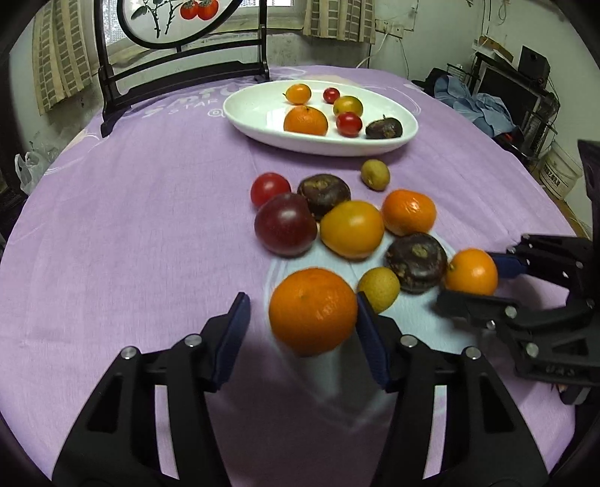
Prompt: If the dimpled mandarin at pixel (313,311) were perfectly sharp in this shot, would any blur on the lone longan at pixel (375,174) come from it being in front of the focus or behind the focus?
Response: Behind the focus

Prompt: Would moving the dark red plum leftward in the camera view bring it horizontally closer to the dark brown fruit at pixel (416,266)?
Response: No

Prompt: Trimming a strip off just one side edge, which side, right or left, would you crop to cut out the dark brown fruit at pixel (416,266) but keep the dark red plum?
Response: Right

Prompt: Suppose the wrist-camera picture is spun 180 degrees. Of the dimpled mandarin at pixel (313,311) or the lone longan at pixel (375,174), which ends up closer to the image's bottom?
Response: The lone longan

